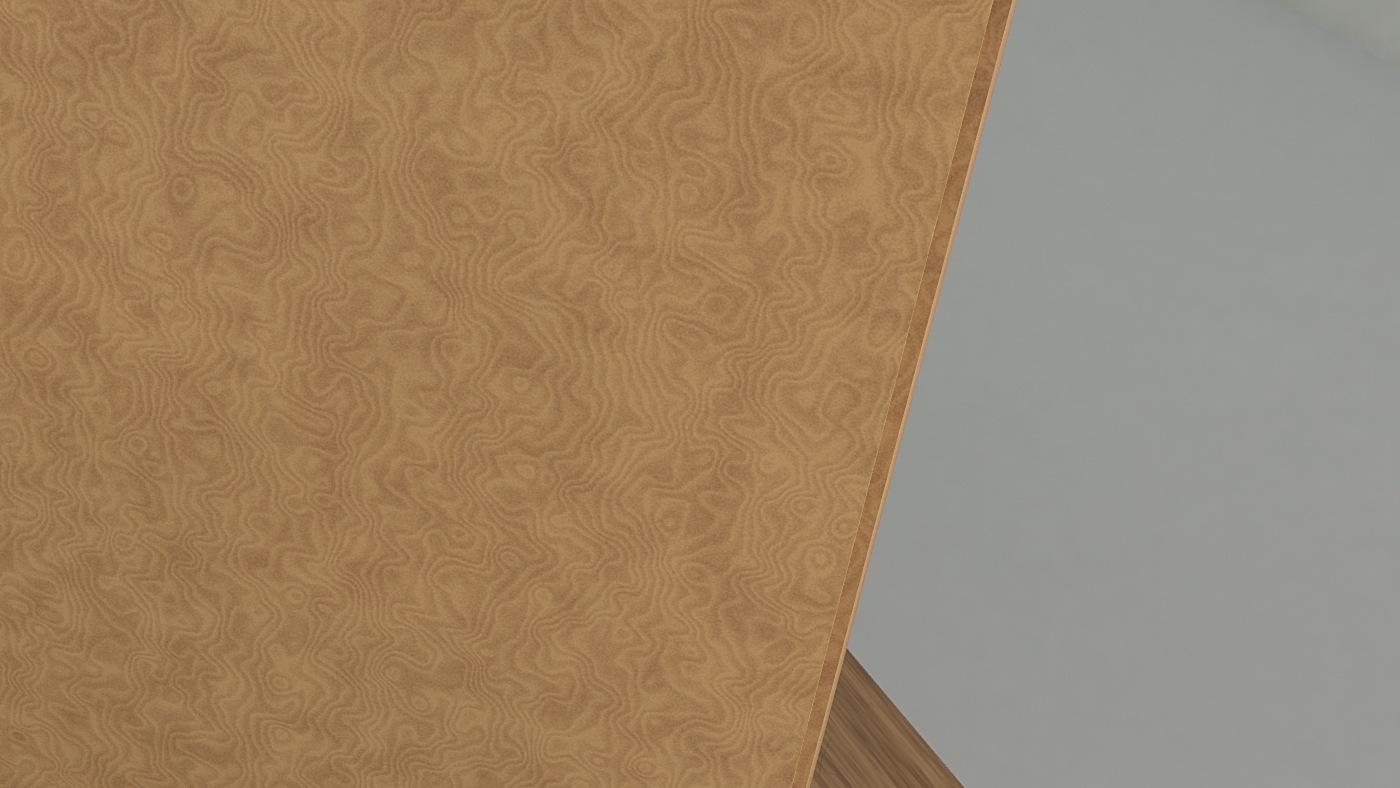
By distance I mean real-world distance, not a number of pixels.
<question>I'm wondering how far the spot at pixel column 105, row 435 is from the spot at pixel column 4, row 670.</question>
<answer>0.100 metres.</answer>
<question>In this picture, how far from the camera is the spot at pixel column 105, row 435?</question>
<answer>0.570 metres.</answer>
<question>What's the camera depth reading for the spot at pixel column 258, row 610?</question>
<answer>0.595 metres.</answer>
